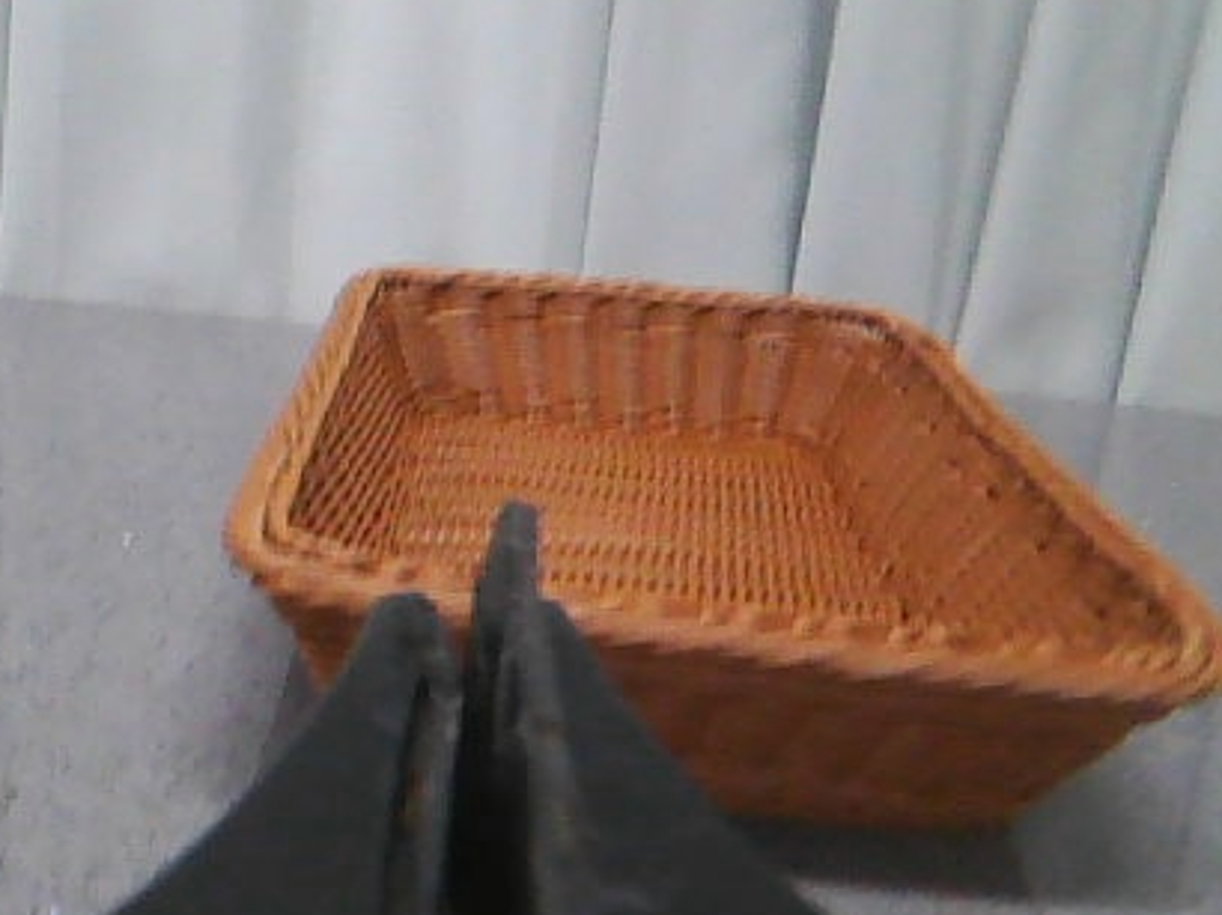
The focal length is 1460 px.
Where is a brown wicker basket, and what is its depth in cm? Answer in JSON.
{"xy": [788, 561], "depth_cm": 50.8}
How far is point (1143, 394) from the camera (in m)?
0.82
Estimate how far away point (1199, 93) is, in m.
0.78
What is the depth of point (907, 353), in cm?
59.2
